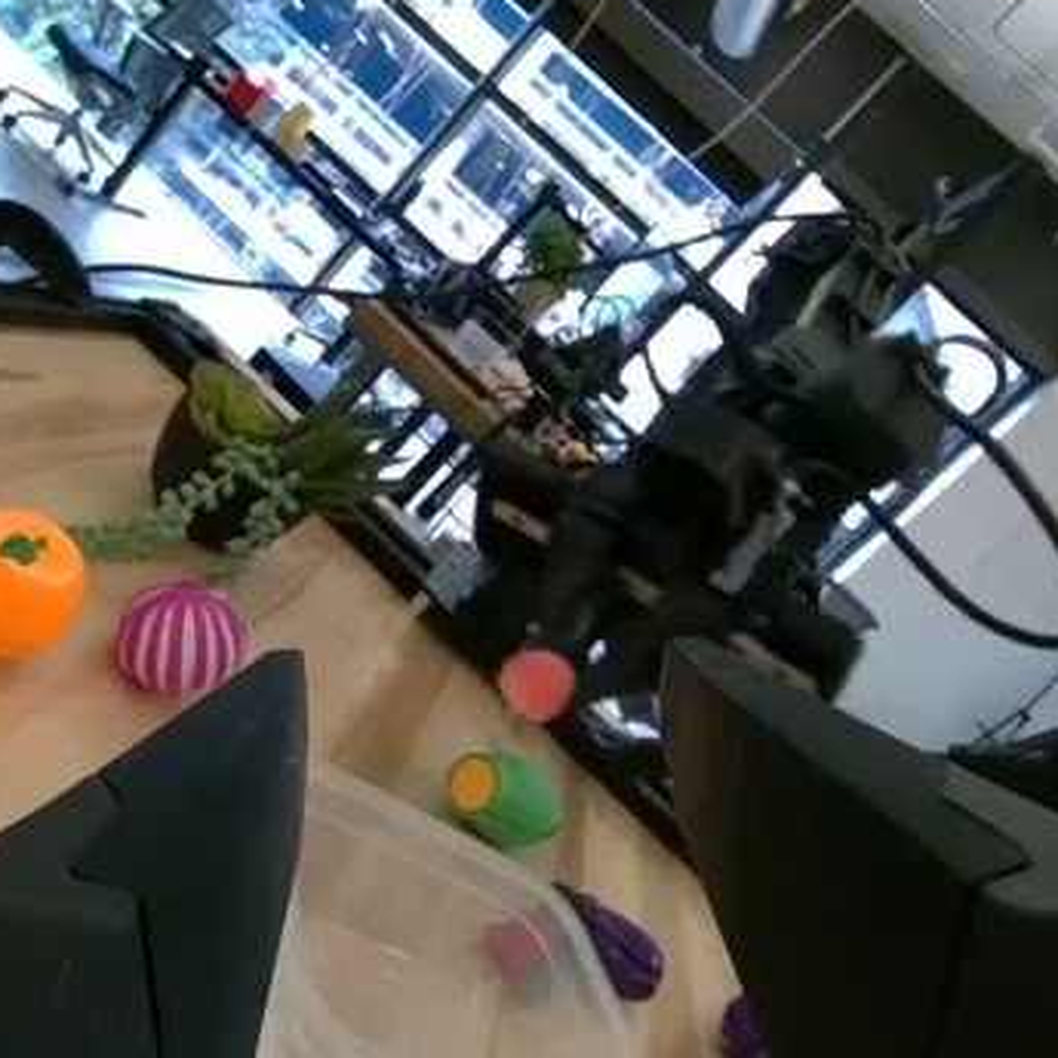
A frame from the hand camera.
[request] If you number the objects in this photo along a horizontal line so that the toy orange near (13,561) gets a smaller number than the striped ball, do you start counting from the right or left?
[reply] Left
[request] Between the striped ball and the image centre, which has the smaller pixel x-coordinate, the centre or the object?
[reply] The object
